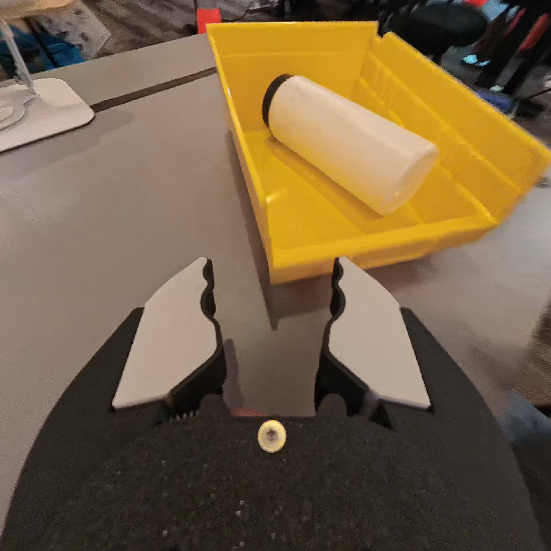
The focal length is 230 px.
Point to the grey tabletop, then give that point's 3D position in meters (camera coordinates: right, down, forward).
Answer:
[119,193], at (-0.178, -0.093, 0.264)

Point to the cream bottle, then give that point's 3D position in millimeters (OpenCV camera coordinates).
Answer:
[345,143], at (69, -130, 227)

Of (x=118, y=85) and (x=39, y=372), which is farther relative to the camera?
(x=118, y=85)

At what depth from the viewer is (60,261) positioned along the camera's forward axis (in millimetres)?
218

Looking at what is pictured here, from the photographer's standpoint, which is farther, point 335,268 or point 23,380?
point 23,380

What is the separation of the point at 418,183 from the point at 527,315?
0.513 ft

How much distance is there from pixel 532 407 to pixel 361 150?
0.357 meters

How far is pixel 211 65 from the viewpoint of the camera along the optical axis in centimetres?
44.0

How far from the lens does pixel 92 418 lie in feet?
0.182

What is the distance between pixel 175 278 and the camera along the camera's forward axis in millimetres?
105

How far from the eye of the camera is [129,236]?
9.31 inches

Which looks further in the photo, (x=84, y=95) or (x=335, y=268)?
(x=84, y=95)

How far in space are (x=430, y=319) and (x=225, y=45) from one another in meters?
0.361

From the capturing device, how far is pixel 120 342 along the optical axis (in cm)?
7.5

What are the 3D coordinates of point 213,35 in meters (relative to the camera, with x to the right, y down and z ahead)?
(-0.068, -0.263, 0.254)

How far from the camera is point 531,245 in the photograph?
0.254m

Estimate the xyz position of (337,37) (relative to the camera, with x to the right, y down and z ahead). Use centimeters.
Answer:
(7.5, -28.8, 28.0)

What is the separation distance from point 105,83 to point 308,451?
1.883ft

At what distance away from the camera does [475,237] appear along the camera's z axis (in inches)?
8.07
